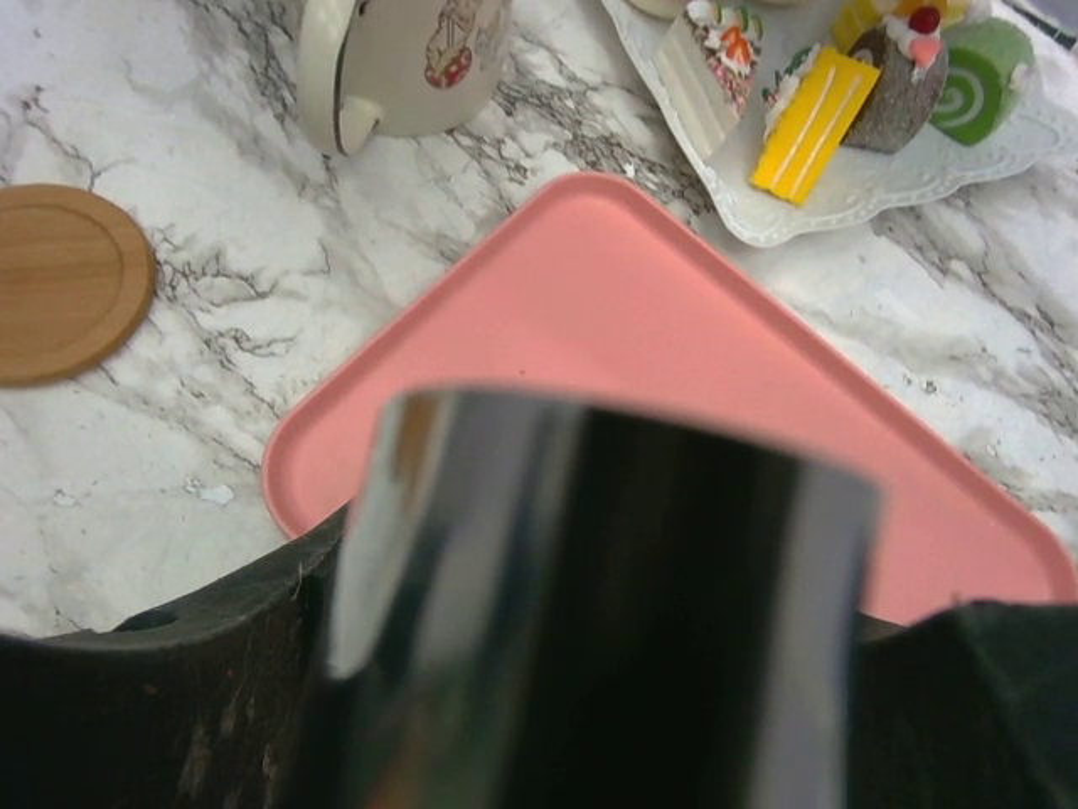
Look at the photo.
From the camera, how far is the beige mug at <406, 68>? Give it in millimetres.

About 280 mm

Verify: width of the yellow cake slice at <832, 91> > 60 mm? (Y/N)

N

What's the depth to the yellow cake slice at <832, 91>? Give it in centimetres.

About 32.2 cm

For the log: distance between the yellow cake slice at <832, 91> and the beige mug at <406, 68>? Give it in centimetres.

About 20.5 cm

